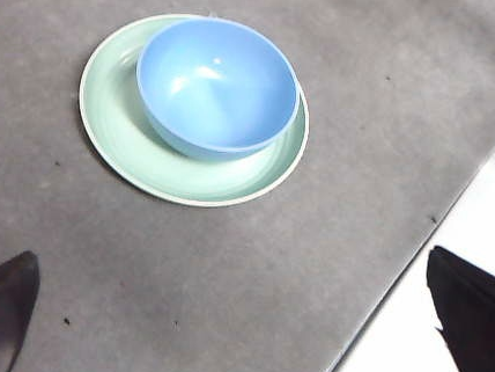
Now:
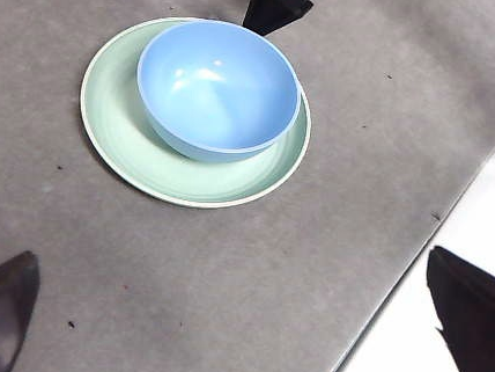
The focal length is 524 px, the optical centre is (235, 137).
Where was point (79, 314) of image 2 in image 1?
[75, 311]
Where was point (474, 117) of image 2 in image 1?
[472, 120]
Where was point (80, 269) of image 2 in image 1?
[77, 266]
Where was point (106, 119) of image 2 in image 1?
[105, 116]
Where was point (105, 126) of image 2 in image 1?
[104, 123]
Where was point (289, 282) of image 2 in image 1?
[285, 282]
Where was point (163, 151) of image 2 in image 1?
[162, 149]
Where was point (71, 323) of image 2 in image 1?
[66, 321]
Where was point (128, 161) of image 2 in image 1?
[127, 158]
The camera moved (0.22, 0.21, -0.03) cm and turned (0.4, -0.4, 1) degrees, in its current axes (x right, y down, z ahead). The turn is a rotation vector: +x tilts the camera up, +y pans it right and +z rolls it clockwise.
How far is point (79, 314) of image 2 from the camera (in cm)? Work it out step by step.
In image 1: (75, 311)
Lens distortion: small
With the camera's turn undone = (75, 311) rotated by (-0.4, 0.4, -1) degrees = (82, 317)
Shift in x = 82 - 79 = 3 px, too small to triangulate
Depth ~ 36.0 cm
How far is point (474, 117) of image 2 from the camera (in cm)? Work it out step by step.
In image 1: (472, 120)
Lens distortion: small
With the camera's turn undone = (472, 120) rotated by (-0.4, 0.4, -1) degrees = (476, 119)
Shift in x = 476 - 474 = 2 px, too small to triangulate
Depth ~ 55.2 cm
